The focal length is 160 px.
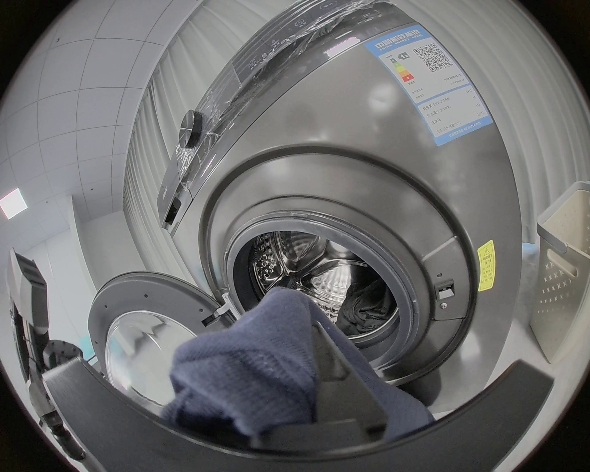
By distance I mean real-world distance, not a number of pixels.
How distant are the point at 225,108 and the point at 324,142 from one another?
5.65 inches

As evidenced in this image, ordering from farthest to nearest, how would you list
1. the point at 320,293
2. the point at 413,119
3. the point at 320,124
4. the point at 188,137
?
the point at 320,293
the point at 188,137
the point at 320,124
the point at 413,119

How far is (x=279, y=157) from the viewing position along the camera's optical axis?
0.544 feet

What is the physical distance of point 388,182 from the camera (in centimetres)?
12.9

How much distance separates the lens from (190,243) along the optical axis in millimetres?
333

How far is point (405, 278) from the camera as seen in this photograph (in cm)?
14.7

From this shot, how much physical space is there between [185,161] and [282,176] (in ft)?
0.664

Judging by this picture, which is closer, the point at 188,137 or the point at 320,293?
the point at 188,137

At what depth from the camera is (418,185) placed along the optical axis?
114mm

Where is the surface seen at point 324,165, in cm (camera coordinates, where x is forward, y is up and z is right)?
(15.0, 6.9, 2.9)

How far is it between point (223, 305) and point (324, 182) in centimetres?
34.2

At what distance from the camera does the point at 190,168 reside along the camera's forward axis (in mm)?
231

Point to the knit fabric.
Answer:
[245,368]

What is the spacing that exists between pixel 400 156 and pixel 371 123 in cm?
3.9

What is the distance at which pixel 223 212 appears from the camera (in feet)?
0.806

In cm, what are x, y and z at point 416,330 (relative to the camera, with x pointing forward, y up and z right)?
(15.6, -12.4, 15.7)

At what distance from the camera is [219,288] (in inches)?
13.77

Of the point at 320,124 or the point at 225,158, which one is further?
the point at 225,158
